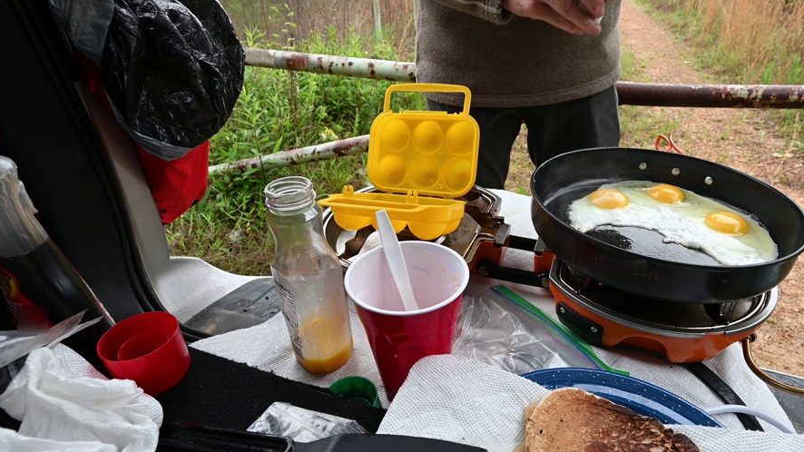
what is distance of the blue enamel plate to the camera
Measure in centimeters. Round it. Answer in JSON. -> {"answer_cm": 44}
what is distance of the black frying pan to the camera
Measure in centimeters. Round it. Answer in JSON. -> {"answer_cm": 53}
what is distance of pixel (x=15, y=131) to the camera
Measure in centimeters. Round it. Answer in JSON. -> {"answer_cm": 48}
